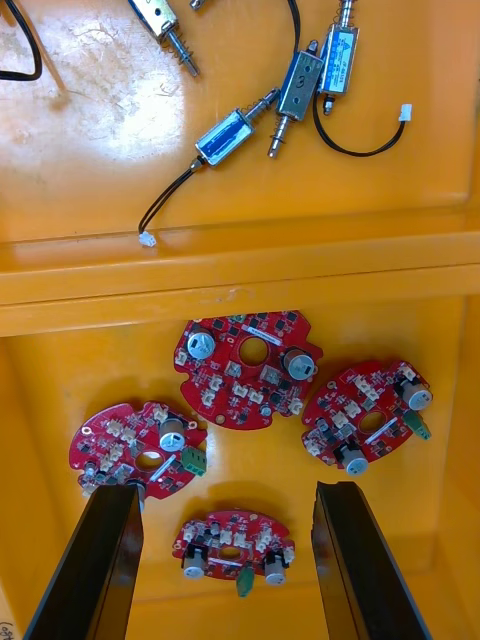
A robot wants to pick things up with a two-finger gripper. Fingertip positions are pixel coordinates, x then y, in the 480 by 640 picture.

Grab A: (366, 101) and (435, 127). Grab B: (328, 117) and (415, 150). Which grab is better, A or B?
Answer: A

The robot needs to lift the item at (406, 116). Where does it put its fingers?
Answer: [[370, 112], [426, 131]]

